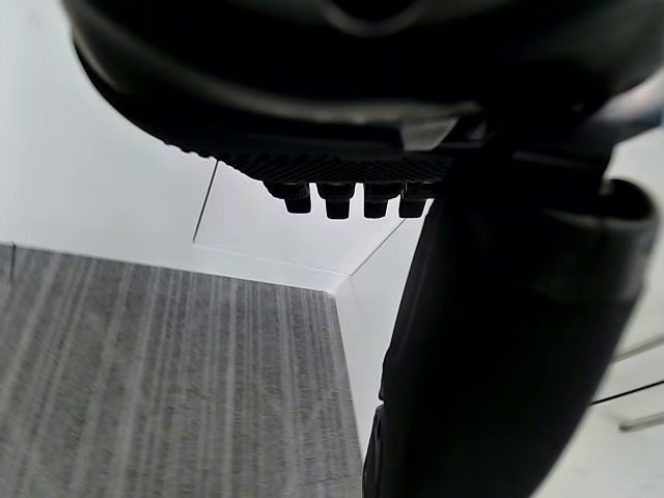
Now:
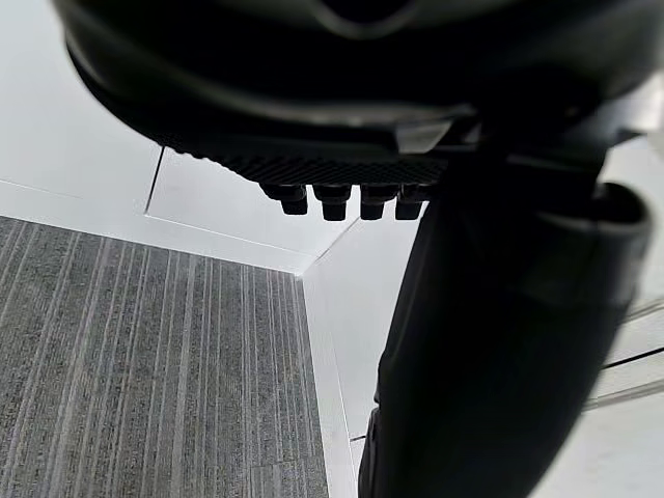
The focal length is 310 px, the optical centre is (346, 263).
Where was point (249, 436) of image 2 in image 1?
[292, 454]
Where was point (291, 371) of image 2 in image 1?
[329, 389]
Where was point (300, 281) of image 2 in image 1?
[333, 299]
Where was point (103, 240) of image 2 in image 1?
[153, 269]
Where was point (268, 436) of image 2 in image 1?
[310, 454]
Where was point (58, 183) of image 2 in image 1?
[116, 219]
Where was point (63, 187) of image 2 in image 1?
[120, 223]
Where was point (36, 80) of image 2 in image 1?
[98, 130]
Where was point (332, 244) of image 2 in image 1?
[363, 262]
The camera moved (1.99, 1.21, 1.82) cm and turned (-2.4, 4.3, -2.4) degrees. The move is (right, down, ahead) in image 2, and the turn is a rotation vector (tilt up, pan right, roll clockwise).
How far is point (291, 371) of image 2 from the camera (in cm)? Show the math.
Same point in image 1: (329, 389)
Lens distortion: small
Corrected for the turn = (329, 389) rotated by (2.4, -4.3, 2.4) degrees = (301, 374)
Shift in x = 301 - 291 = 10 px
Pixels from centre = 301 - 346 = -45 px
Depth = (focal length · move right - pixels from centre · move ahead) / shift = (310 · 1.99 - (-45) · 1.82) / 10 = (616.9 - (-81.9)) / 10 = 698.8 / 10 = 69.9 cm
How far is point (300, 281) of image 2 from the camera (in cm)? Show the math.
Same point in image 1: (333, 299)
Lens distortion: small
Corrected for the turn = (333, 299) rotated by (2.4, -4.3, 2.4) degrees = (308, 285)
Shift in x = 308 - 300 = 8 px, too small to triangulate
Depth by eye ≈ 83.7 cm
